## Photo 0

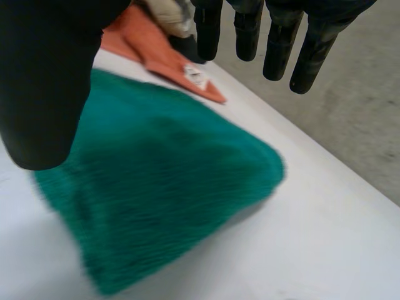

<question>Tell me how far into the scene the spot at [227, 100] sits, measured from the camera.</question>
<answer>About 519 mm.</answer>
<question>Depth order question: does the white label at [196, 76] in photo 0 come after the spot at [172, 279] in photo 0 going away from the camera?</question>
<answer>Yes.</answer>
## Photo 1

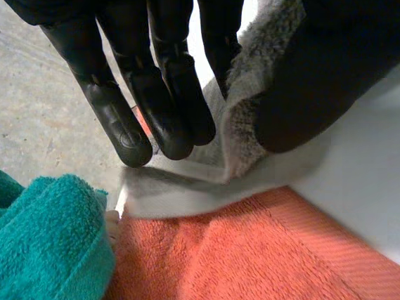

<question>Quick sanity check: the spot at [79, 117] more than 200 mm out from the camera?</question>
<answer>Yes.</answer>
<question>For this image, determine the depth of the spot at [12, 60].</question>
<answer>About 484 mm.</answer>
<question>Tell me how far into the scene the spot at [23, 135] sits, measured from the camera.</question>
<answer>About 479 mm.</answer>
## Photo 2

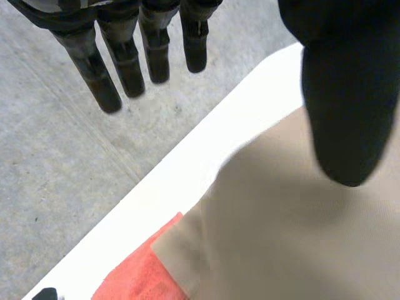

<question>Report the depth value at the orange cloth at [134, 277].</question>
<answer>About 264 mm.</answer>
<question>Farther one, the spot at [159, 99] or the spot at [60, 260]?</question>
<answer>The spot at [159, 99].</answer>
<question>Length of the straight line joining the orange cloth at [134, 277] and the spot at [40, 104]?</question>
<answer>About 433 mm.</answer>
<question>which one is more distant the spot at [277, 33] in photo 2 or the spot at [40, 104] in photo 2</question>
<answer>The spot at [277, 33] in photo 2.</answer>
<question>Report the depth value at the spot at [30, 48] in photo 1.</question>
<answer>About 499 mm.</answer>
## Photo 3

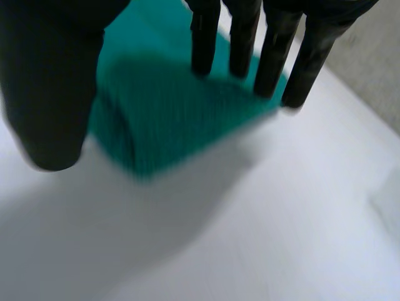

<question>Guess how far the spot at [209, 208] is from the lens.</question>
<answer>About 148 mm.</answer>
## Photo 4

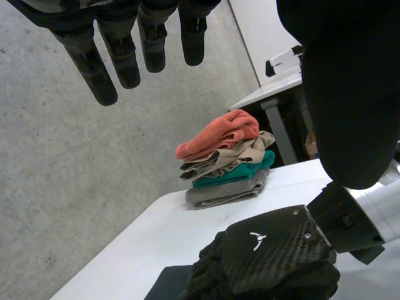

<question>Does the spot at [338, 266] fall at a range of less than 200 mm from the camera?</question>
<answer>No.</answer>
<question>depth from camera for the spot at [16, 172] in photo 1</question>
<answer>About 469 mm.</answer>
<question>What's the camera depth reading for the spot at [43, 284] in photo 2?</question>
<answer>About 481 mm.</answer>
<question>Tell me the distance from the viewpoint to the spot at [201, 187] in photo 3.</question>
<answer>About 155 mm.</answer>
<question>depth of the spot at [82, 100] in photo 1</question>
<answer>About 528 mm.</answer>
